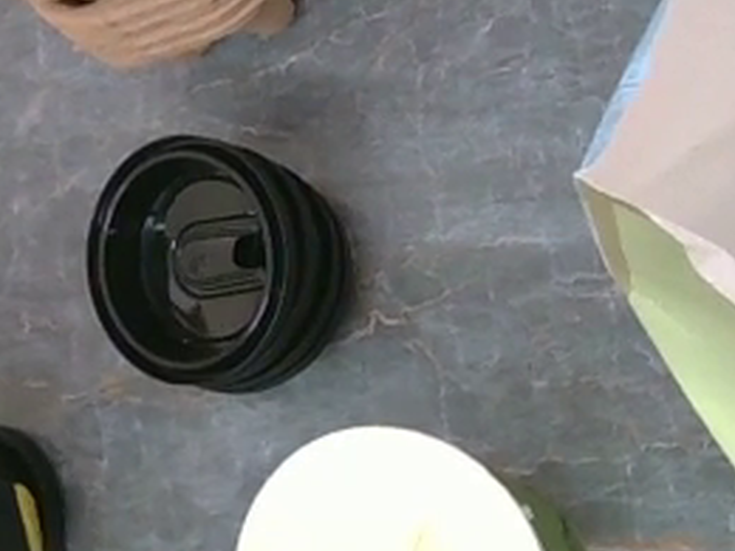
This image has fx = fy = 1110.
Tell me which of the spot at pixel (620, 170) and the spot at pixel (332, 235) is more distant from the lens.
The spot at pixel (332, 235)
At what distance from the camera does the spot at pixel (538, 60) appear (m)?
Approximately 0.420 meters
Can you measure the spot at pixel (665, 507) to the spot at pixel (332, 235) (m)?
Approximately 0.144 meters
